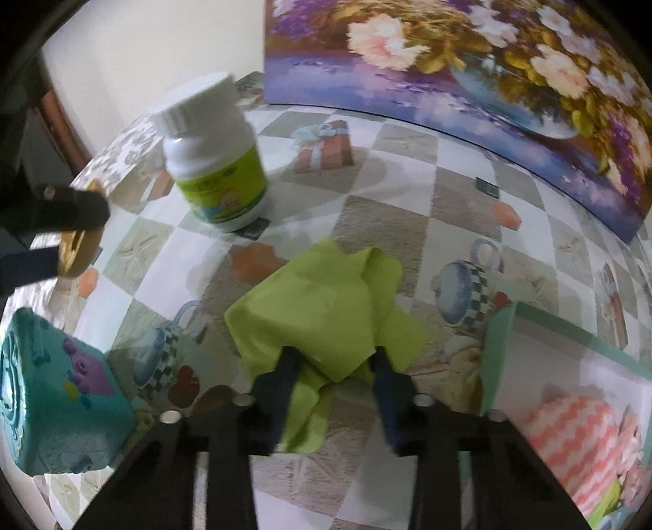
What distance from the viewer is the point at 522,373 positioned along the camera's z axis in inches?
4.44

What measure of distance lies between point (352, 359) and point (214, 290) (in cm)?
9.6

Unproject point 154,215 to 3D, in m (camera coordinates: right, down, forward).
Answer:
(-0.161, -0.066, 0.182)

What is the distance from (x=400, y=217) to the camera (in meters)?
0.168

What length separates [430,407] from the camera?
72mm

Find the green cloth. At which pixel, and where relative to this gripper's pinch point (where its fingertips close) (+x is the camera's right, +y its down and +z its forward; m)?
(322, 314), offset (-0.005, -0.023, -0.009)

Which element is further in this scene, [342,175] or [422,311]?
[342,175]

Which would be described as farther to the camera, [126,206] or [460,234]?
[126,206]

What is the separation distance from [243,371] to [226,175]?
0.110 m

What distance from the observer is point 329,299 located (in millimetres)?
124

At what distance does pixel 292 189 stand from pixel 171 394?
16.9 centimetres

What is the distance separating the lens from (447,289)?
0.143 meters

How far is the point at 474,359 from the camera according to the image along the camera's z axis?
124mm

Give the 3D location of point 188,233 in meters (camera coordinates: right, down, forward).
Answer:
(-0.111, -0.042, 0.170)

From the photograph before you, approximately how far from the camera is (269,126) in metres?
0.235

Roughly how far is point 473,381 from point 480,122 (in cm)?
26.3

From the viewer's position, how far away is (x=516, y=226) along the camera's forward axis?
0.535 ft

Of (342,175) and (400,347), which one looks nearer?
(400,347)
